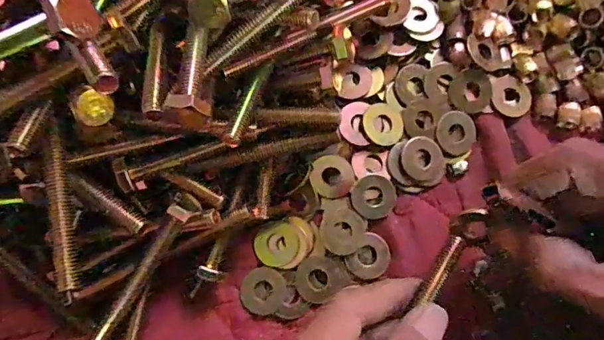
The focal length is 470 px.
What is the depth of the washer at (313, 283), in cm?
25.4
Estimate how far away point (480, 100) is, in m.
0.268
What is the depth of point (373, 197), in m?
0.256
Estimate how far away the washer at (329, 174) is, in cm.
25.8
